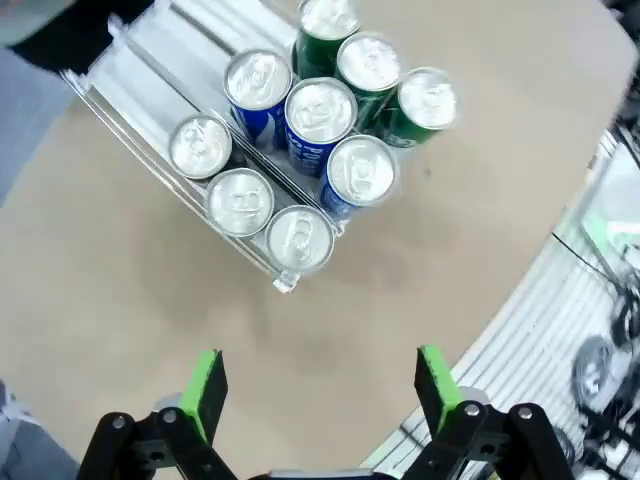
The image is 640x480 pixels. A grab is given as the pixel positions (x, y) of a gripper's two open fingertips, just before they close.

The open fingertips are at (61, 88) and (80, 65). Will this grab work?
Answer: Yes

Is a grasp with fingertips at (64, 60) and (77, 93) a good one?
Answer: No

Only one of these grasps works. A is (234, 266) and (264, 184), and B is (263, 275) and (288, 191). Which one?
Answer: B

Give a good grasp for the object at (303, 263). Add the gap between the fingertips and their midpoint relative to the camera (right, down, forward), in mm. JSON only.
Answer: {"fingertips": [[273, 202], [323, 276]], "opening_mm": 74, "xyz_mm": [-20, -2, 296]}

